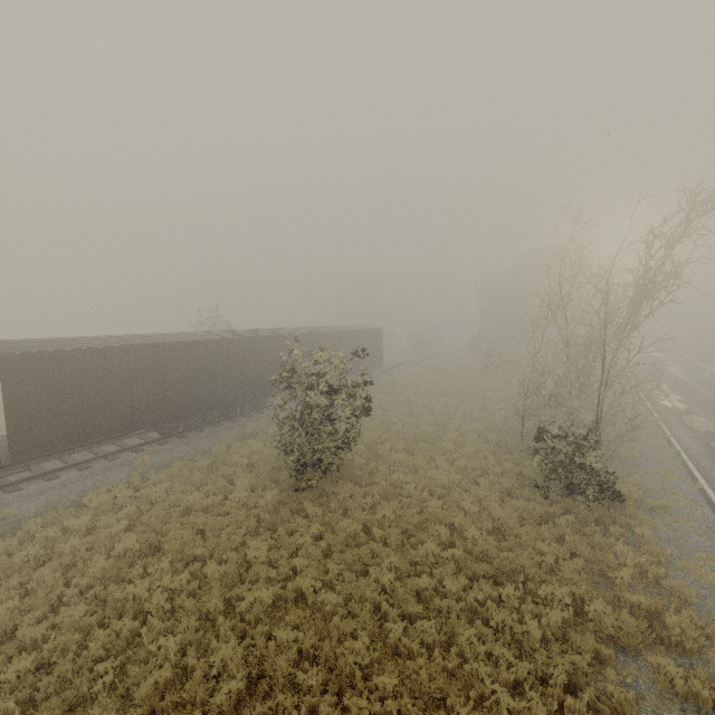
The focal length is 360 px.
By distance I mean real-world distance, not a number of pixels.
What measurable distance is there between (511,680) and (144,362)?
51.0 feet

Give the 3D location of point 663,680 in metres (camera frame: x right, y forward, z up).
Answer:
(5.51, 6.45, -5.83)

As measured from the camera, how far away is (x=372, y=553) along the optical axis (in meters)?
10.2

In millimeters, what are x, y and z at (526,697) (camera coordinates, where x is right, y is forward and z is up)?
(3042, 6426, -6115)

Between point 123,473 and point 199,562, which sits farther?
point 123,473

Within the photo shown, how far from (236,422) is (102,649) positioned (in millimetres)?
13351

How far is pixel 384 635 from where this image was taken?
7559 mm

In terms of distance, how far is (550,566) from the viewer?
9.38m

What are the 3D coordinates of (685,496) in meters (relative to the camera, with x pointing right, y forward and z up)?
(12.30, 13.41, -5.22)

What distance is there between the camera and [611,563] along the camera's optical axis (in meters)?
9.06

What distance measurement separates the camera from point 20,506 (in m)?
11.5

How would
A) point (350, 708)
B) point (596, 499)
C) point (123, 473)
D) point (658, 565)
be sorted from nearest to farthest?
point (350, 708), point (658, 565), point (596, 499), point (123, 473)

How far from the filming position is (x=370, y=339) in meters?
32.0

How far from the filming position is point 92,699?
20.9ft

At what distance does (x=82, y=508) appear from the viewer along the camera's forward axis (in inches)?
471

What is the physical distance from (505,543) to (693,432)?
17480 mm

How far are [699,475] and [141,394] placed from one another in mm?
23518

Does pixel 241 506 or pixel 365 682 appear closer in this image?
pixel 365 682

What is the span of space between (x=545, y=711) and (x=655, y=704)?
2211 mm

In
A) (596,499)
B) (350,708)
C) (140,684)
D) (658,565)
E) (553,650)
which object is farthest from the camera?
(596,499)

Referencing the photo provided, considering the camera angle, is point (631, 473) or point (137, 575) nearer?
point (137, 575)

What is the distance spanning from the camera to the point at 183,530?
10758 millimetres
